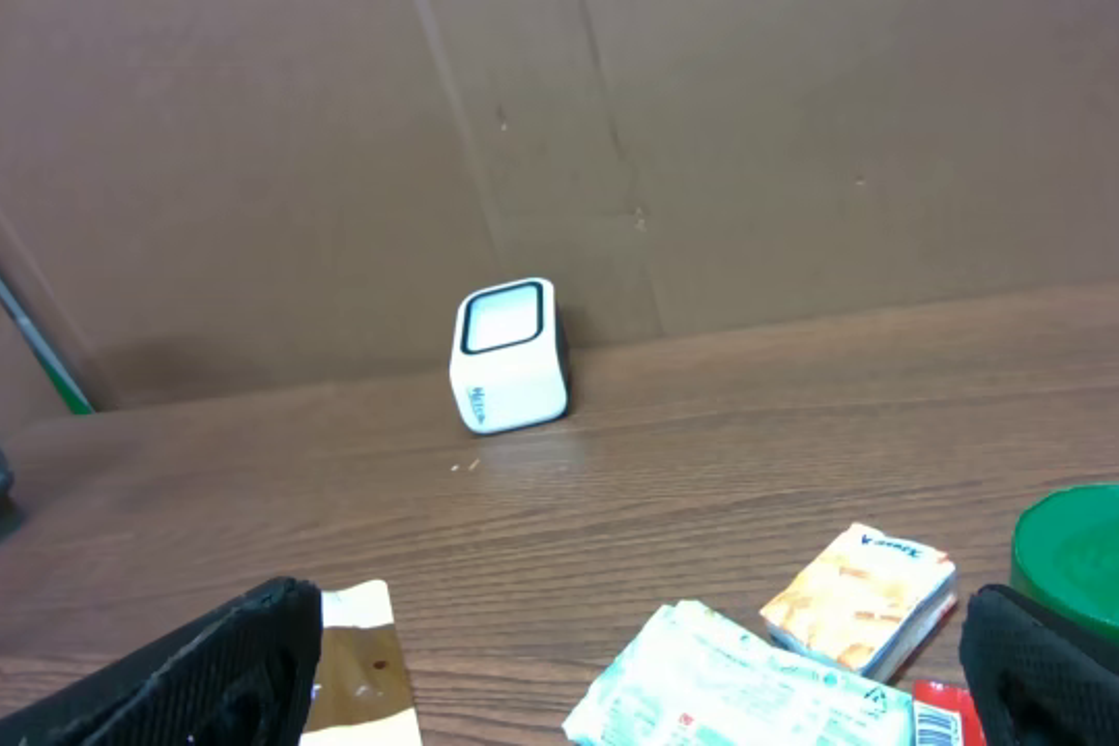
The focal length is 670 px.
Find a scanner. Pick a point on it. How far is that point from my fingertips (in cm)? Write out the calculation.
Where the fingertips would meet: at (643, 617), depth ≈ 9.5 cm
Scanner: at (508, 355), depth ≈ 54.0 cm
Ahead = object depth − fingertip depth = 54.0 − 9.5 = 44.5 cm
Right of the fingertips ≈ -10.9 cm
Down from the fingertips ≈ -4.7 cm
Straight-line distance = √(ahead² + right² + down²) = √(44.5² + (-10.9)² + (-4.7)²) = 46.1 cm
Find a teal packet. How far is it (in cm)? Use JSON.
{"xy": [744, 686], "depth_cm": 26.2}
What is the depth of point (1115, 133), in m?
0.495
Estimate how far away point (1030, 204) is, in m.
0.531
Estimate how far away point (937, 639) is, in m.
0.289
